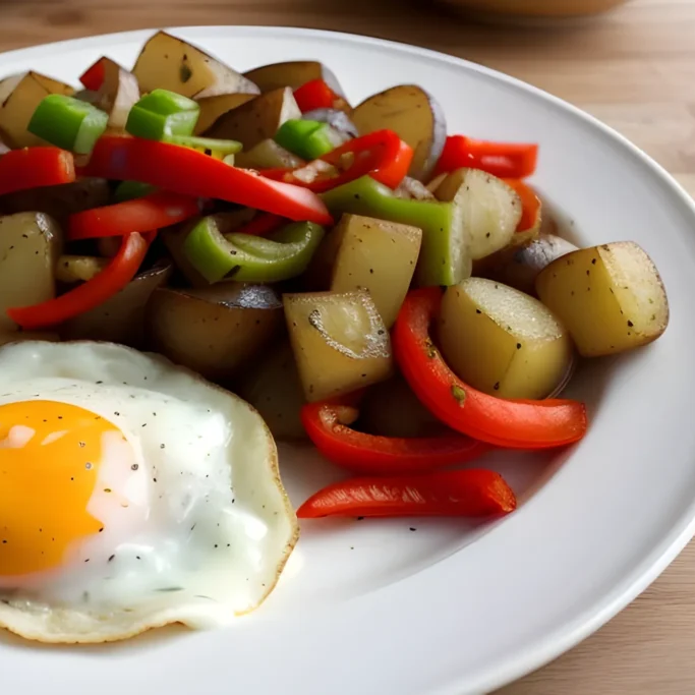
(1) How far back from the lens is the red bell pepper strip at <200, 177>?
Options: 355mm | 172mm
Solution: 355mm
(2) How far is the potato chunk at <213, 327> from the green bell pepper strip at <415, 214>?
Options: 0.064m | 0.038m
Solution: 0.064m
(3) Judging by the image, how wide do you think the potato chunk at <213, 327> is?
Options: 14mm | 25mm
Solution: 25mm
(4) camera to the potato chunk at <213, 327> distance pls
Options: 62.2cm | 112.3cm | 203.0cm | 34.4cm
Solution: 34.4cm
